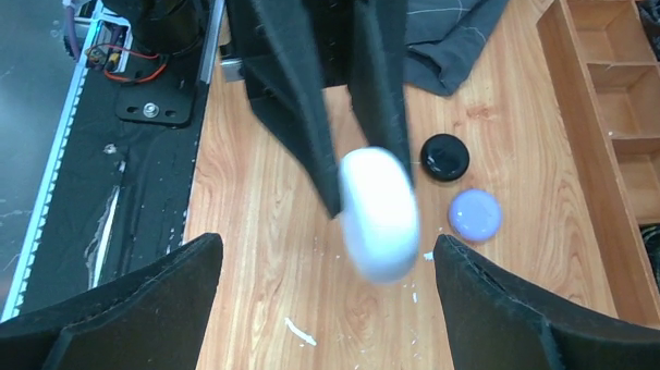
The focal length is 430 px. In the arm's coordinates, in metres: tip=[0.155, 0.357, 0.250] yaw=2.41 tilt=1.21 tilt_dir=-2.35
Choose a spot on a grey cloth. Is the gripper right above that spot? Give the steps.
Grey cloth: pixel (478, 8)
Where the gripper would land: (299, 300)
Gap right in the image ≈ 0.187 m
Gap up in the image ≈ 0.321 m
Image right, in the arm's axes = (cos(yaw), sin(yaw)) = (cos(2.41), sin(2.41)) = (-0.744, 0.668)
Image up, in the arm's axes = (-sin(yaw), cos(yaw)) = (-0.668, -0.744)
Move = gap right × image right + gap up × image up = 0.187 × (-0.744, 0.668) + 0.321 × (-0.668, -0.744) = (-0.354, -0.114) m
Goal = tip + move = (0.155, 0.357) + (-0.354, -0.114) = (-0.199, 0.243) m
Distance to move = √((-0.354)² + (-0.114)²) = 0.372 m
Lined up (within 0.02 m)? 0.372 ≥ 0.02, so no
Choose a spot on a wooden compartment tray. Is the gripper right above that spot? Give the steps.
Wooden compartment tray: pixel (567, 94)
Where the gripper would land: (299, 300)
Gap right in the image ≈ 0.277 m
Gap up in the image ≈ 0.217 m
Image right, in the arm's axes = (cos(yaw), sin(yaw)) = (cos(2.41), sin(2.41)) = (-0.744, 0.668)
Image up, in the arm's axes = (-sin(yaw), cos(yaw)) = (-0.668, -0.744)
Move = gap right × image right + gap up × image up = 0.277 × (-0.744, 0.668) + 0.217 × (-0.668, -0.744) = (-0.351, 0.024) m
Goal = tip + move = (0.155, 0.357) + (-0.351, 0.024) = (-0.196, 0.381) m
Distance to move = √((-0.351)² + 0.024²) = 0.352 m
Lined up (within 0.02 m)? 0.352 ≥ 0.02, so no
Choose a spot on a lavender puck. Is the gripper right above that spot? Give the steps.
Lavender puck: pixel (474, 216)
Where the gripper would land: (299, 300)
Gap right in the image ≈ 0.158 m
Gap up in the image ≈ 0.077 m
Image right, in the arm's axes = (cos(yaw), sin(yaw)) = (cos(2.41), sin(2.41)) = (-0.744, 0.668)
Image up, in the arm's axes = (-sin(yaw), cos(yaw)) = (-0.668, -0.744)
Move = gap right × image right + gap up × image up = 0.158 × (-0.744, 0.668) + 0.077 × (-0.668, -0.744) = (-0.169, 0.048) m
Goal = tip + move = (0.155, 0.357) + (-0.169, 0.048) = (-0.014, 0.405) m
Distance to move = √((-0.169)² + 0.048²) = 0.176 m
Lined up (within 0.02 m)? 0.176 ≥ 0.02, so no
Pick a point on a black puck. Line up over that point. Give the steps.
Black puck: pixel (445, 156)
Where the gripper would land: (299, 300)
Gap right in the image ≈ 0.134 m
Gap up in the image ≈ 0.137 m
Image right, in the arm's axes = (cos(yaw), sin(yaw)) = (cos(2.41), sin(2.41)) = (-0.744, 0.668)
Image up, in the arm's axes = (-sin(yaw), cos(yaw)) = (-0.668, -0.744)
Move = gap right × image right + gap up × image up = 0.134 × (-0.744, 0.668) + 0.137 × (-0.668, -0.744) = (-0.191, -0.012) m
Goal = tip + move = (0.155, 0.357) + (-0.191, -0.012) = (-0.036, 0.345) m
Distance to move = √((-0.191)² + (-0.012)²) = 0.191 m
Lined up before the move (within 0.02 m)? 0.191 ≥ 0.02, so no
